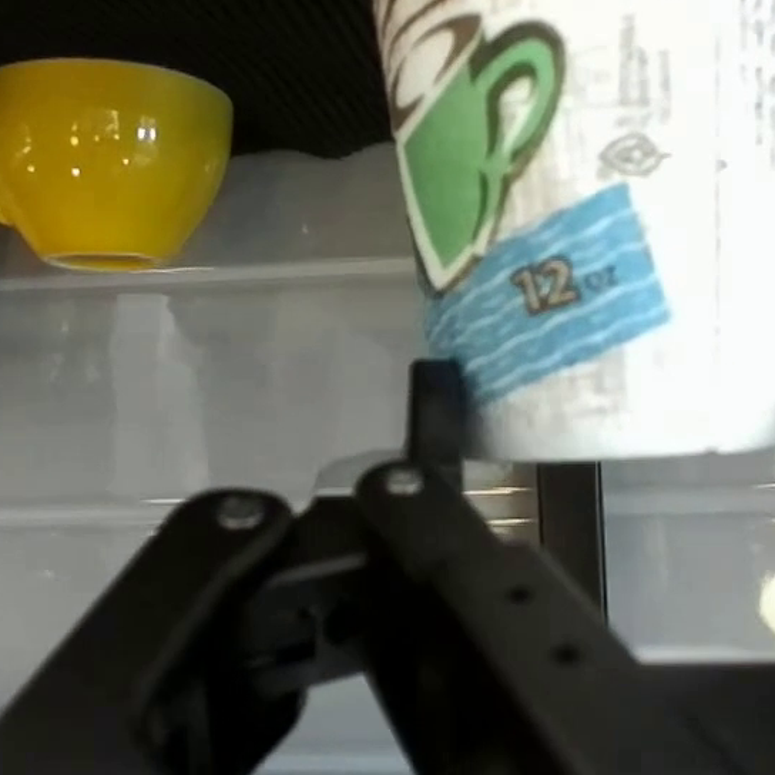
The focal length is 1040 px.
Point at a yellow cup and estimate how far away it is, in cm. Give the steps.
Position in the image: (108, 155)
Edge pixels: (53, 263), (75, 58)
Span in the image = √((75 - 53)² + (263 - 58)²) = 206 px
Real span ≈ 7.3 cm
Depth = focal length × real span / span in the image = 1040 × 7.3 / 206 = 36.9 cm
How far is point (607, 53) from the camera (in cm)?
14.4
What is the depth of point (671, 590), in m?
0.421
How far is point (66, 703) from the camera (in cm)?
8.8
